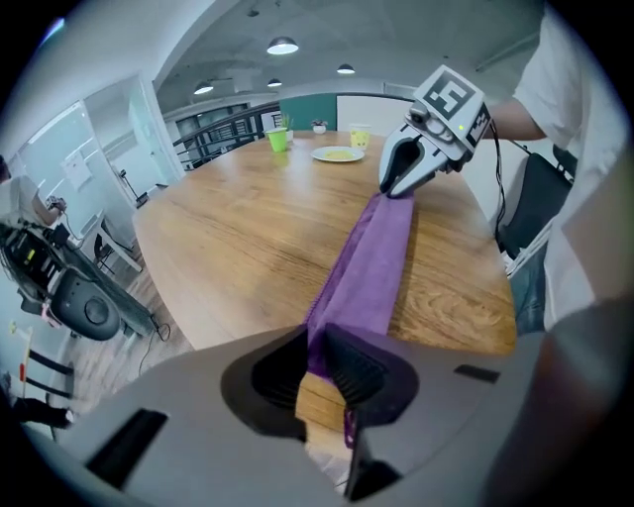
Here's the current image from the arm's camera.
Is the surface at (x=436, y=320) more remote from the camera than the surface at (x=180, y=231)?
Options: Yes | No
No

Depth estimate for the towel at (x=372, y=262), please.
Options: 23.8 cm | 15.0 cm
15.0 cm

What is the depth value of the surface at (x=416, y=311)?
Options: 5.7 cm | 12.3 cm | 56.5 cm | 26.4 cm
12.3 cm

Answer this for the image: the surface at (x=222, y=218) closer to the camera than the surface at (x=356, y=155)?
Options: No | Yes
Yes

I'd like the distance from the camera to the surface at (x=437, y=235).
Options: 137.4 cm | 36.0 cm | 18.4 cm | 70.3 cm
18.4 cm

Report the depth value at the surface at (x=338, y=141).
Options: 53.9 cm | 115.0 cm
53.9 cm

Give the 3D distance separating the towel at (x=372, y=262) and the surface at (x=180, y=231).
Options: 32.8 cm | 64.2 cm
32.8 cm

